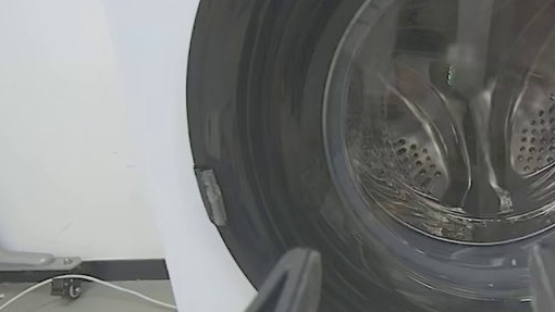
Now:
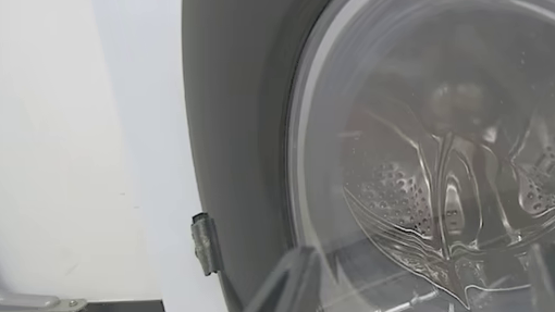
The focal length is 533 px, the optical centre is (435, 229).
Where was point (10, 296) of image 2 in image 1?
[4, 253]
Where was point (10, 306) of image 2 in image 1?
[5, 263]
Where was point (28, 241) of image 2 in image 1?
[22, 199]
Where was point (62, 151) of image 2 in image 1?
[55, 109]
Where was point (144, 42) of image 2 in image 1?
out of view
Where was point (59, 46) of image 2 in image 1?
[52, 2]
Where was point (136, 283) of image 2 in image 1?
[132, 241]
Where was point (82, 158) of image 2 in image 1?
[75, 116]
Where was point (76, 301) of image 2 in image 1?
[72, 259]
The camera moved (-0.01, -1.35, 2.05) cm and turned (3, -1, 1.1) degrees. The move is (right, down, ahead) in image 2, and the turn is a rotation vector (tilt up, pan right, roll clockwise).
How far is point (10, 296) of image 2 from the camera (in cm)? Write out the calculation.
Match in image 1: (4, 253)
Lens distortion: too large to triangulate
Depth ≈ 109.8 cm
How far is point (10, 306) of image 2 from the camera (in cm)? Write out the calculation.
Match in image 1: (5, 263)
Lens distortion: too large to triangulate
Depth ≈ 108.5 cm
